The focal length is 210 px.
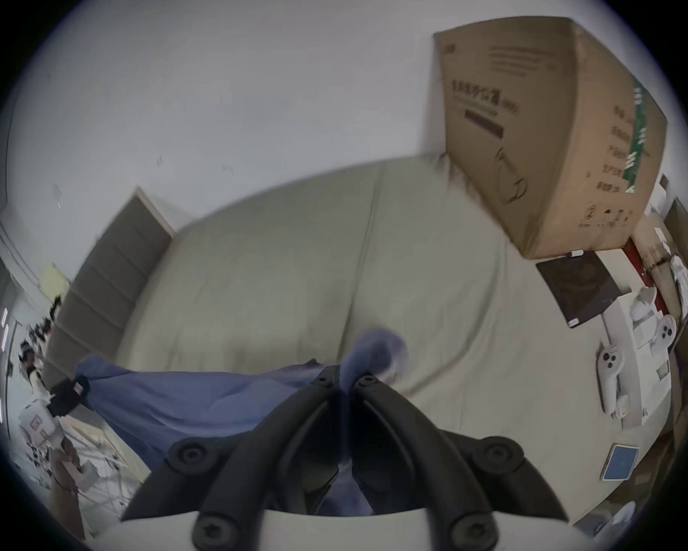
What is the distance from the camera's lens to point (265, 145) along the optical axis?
2.419 ft

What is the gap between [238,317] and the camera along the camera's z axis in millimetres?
460

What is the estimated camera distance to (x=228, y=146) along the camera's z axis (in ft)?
2.34

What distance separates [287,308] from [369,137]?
711 millimetres

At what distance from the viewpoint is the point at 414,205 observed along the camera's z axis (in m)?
0.55

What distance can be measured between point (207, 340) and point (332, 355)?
1.071 feet

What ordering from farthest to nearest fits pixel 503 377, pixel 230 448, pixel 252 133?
pixel 252 133, pixel 503 377, pixel 230 448

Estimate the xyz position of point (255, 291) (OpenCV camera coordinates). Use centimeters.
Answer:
(-21.8, 3.9, 49.6)

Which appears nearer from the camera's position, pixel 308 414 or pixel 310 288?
pixel 308 414

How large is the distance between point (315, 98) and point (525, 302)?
2.875 ft

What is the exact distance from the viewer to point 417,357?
318 millimetres

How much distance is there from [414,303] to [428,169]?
0.54 meters

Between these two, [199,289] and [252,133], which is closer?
[199,289]

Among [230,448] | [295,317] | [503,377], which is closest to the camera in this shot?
[230,448]

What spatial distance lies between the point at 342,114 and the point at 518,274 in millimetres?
764

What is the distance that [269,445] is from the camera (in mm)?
48

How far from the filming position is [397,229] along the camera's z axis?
1.659 ft

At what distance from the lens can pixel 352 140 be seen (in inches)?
29.05

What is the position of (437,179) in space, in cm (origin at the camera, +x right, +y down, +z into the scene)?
(30.3, -31.2, 61.0)

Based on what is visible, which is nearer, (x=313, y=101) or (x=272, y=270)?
(x=272, y=270)

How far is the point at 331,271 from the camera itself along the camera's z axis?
1.551ft

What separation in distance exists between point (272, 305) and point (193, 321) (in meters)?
0.27

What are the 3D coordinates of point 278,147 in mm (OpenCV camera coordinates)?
(-267, -522, 750)
